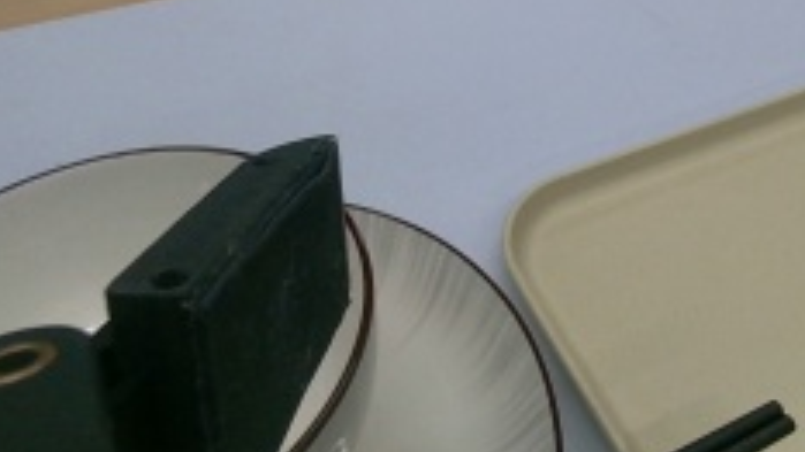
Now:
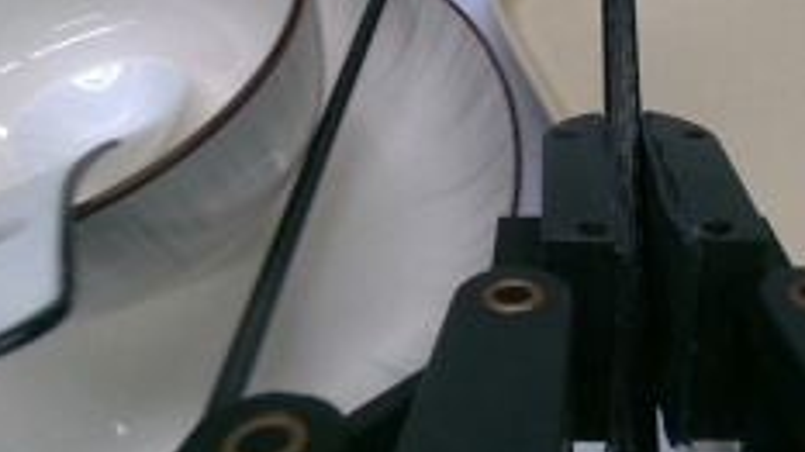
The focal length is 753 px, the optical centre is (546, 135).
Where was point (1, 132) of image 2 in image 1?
hidden
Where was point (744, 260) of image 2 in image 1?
on the gripper
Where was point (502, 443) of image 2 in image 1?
on the gripper
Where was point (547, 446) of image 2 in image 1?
on the gripper
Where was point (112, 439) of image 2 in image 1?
out of view
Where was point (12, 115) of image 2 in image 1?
hidden
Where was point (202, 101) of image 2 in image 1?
hidden
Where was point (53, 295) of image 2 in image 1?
out of view
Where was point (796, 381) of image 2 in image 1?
on the gripper
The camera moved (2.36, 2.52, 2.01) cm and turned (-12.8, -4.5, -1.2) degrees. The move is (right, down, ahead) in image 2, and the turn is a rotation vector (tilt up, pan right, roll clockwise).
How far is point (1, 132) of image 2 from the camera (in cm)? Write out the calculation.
Same point in image 1: hidden, so can't triangulate
Depth ≈ 18.2 cm
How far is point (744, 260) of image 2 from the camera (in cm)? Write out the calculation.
Same point in image 1: it moves with the camera, so can't triangulate
Depth ≈ 7.8 cm
